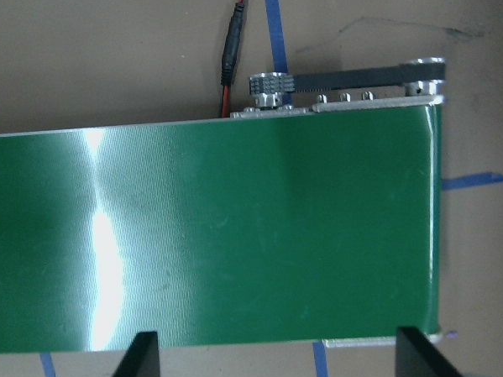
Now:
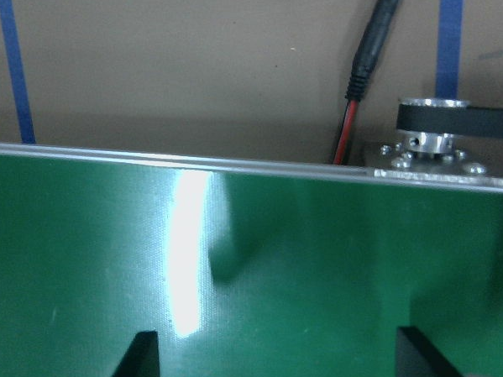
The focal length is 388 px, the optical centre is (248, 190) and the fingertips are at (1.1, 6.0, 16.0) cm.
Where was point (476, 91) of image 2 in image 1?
[298, 72]
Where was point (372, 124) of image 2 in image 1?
[241, 100]
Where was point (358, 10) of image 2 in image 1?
[220, 29]
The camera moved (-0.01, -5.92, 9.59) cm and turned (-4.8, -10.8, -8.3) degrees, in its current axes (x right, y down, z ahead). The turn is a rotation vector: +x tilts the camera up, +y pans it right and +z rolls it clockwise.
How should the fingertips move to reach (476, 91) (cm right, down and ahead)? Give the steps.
In image 1: (298, 72)
Lens distortion: small
With the camera's turn undone = (298, 72) rotated by (4.8, 10.8, 8.3) degrees = (398, 44)
Parallax in x = 398 - 476 = -78 px
Pixels from centre = 398 - 248 = 150 px
Depth = (focal length * move right - pixels from centre * move ahead) / parallax = (388 * (-0.01) - 150 * 9.59) / (-78) = (-3.88 - 1438.5) / (-78) = -1442.38 / (-78) = 18.5 cm
Right of the camera = (x - centre x) * depth / focal length = (476 - 248) * 18.5 / 388 = 10.9 cm
Down from the camera = (y - centre y) * depth / focal length = (91 - 190) * 18.5 / 388 = -4.7 cm
From the fingertips = (right, down, depth) - fingertips = (10.9, -4.7, 18.5) - (1.1, 6.0, 16.0) = (9.8, -10.7, 2.5) cm
Would closing now pinch that exact spot? no
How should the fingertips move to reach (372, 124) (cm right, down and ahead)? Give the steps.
In image 1: (241, 100)
Lens distortion: small
With the camera's turn undone = (241, 100) rotated by (4.8, 10.8, 8.3) degrees = (331, 68)
Parallax in y = 68 - 124 = -56 px
Pixels from centre = 68 - 190 = -122 px
Depth = (focal length * move down - pixels from centre * move ahead) / parallax = (388 * (-5.92) - (-122) * 9.59) / (-56) = (-2296.96 - (-1169.98)) / (-56) = -1126.98 / (-56) = 20.1 cm
Right of the camera = (x - centre x) * depth / focal length = (372 - 248) * 20.1 / 388 = 6.4 cm
Down from the camera = (y - centre y) * depth / focal length = (124 - 190) * 20.1 / 388 = -3.4 cm
From the fingertips = (right, down, depth) - fingertips = (6.4, -3.4, 20.1) - (1.1, 6.0, 16.0) = (5.3, -9.4, 4.1) cm
Would closing now pinch that exact spot? no
